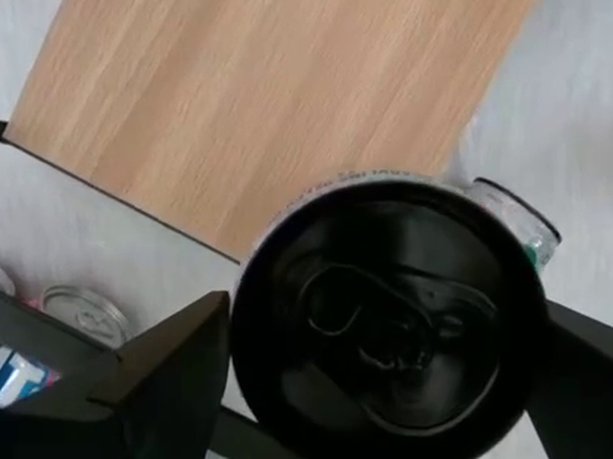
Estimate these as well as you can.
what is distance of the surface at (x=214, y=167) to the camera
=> around 9.1 in
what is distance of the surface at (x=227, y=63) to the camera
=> around 8.8 in
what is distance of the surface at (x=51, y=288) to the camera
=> around 10.1 in
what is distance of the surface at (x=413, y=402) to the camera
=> around 3.3 in
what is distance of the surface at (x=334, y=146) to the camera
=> around 9.0 in
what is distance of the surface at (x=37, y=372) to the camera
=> around 8.9 in
